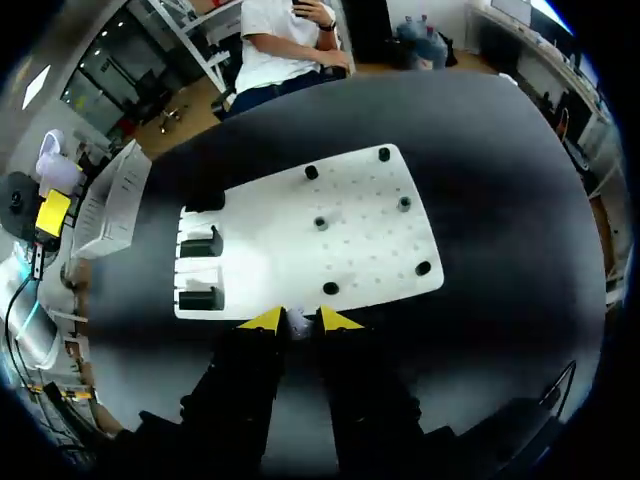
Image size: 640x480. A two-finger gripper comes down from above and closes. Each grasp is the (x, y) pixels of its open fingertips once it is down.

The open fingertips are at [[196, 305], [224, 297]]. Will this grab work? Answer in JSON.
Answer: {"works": false, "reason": "too_narrow"}

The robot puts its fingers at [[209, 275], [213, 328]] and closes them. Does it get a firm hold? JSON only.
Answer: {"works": true}

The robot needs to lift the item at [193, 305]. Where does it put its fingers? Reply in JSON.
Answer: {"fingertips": [[208, 282], [210, 321]]}

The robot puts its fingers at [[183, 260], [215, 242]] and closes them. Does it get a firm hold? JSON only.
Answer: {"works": false, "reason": "finger_hits_object"}

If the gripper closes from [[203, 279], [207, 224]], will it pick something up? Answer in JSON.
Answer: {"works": true}

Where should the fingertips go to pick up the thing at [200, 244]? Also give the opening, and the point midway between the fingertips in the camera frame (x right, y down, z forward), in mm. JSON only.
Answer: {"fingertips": [[208, 233], [208, 267]], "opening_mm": 41, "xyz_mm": [-113, 19, 221]}

